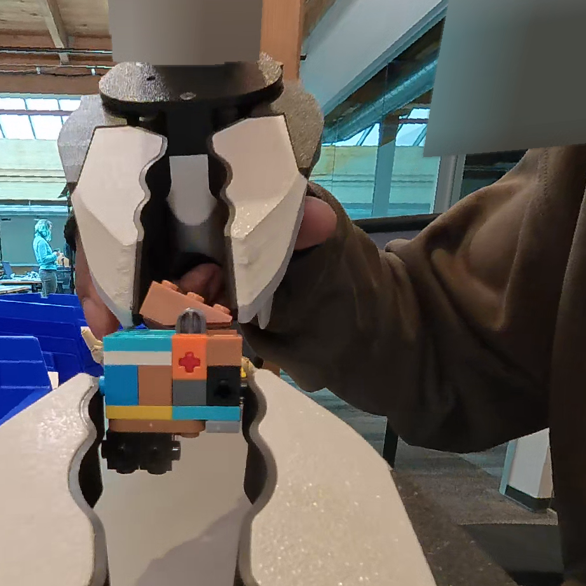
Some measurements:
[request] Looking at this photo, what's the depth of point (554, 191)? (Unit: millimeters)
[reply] 366 mm
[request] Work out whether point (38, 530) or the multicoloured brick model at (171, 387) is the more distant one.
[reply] The multicoloured brick model at (171, 387)
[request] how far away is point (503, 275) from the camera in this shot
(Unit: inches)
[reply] 15.4 in
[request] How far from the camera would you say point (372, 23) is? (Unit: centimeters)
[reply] 440.6 cm
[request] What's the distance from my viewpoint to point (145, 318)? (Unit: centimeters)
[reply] 14.0 cm
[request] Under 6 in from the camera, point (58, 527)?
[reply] Yes
